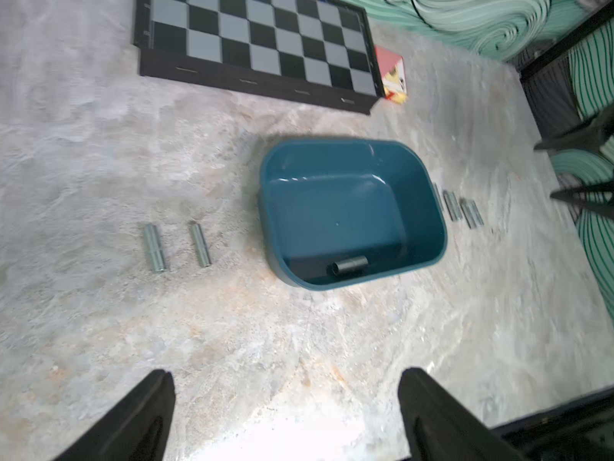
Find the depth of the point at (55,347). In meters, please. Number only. 0.211
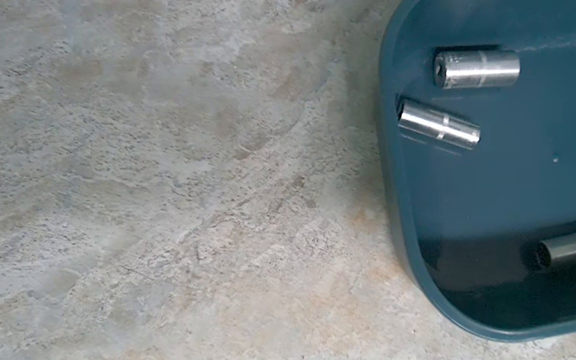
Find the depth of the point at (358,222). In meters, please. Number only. 0.262
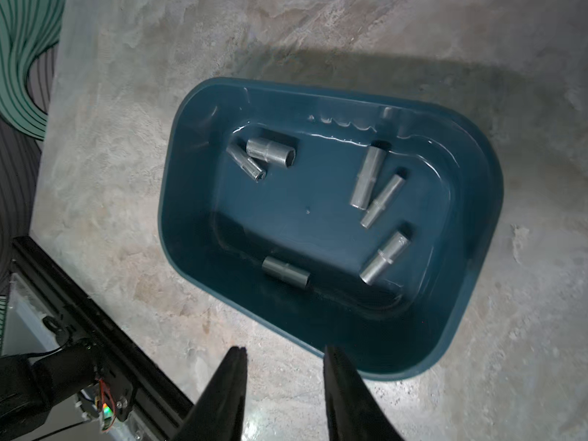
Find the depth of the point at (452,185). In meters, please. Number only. 0.187
